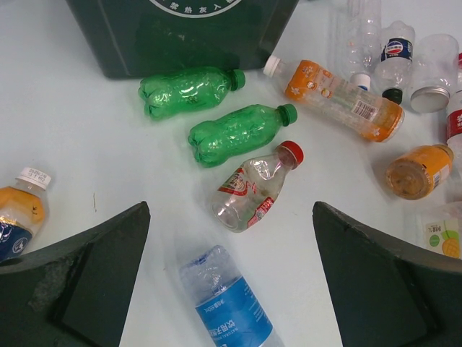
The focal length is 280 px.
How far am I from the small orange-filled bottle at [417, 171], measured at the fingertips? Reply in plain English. Around 34 centimetres to the small orange-filled bottle at [417, 171].
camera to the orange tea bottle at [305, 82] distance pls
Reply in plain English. About 41 centimetres.
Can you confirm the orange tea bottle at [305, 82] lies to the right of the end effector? yes
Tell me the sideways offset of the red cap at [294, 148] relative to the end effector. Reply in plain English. About 9 centimetres to the right, I think.
